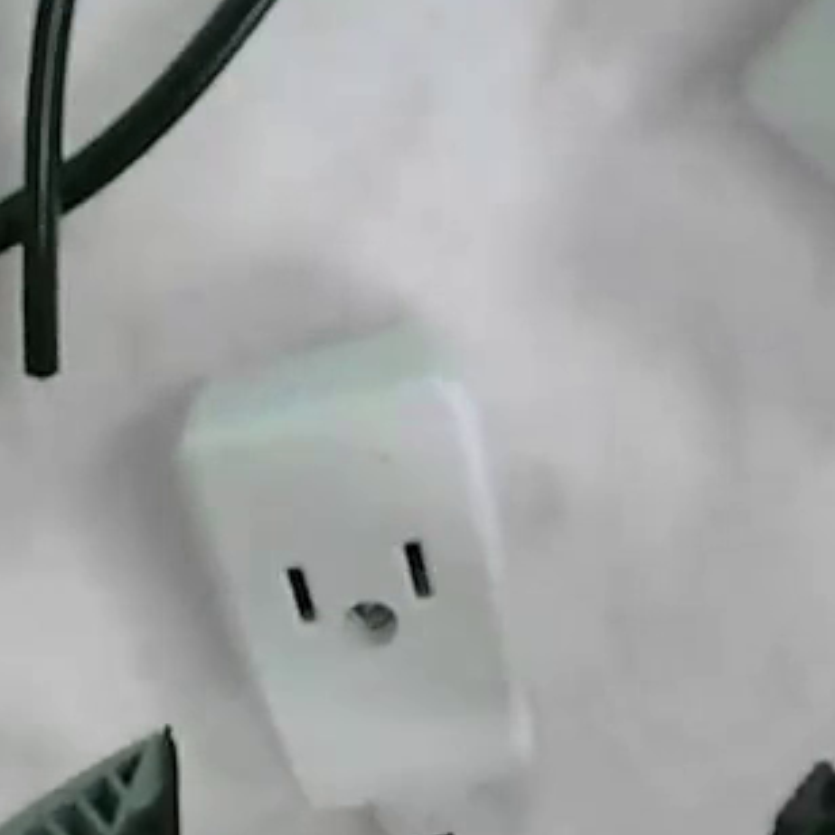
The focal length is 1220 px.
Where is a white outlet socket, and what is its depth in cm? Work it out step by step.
Position in the image: (337, 475)
Edges: (231, 619), (501, 547)
Span in the image = √((501 − 231)² + (619 − 547)²) = 279 px
Physical span ≈ 2.9 cm
Distance from the camera = focal length × physical span ÷ span in the image = 1220 × 2.9 ÷ 279 = 12.7 cm
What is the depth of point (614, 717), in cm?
15.1
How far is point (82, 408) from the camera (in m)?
0.136
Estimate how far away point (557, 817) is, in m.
0.157
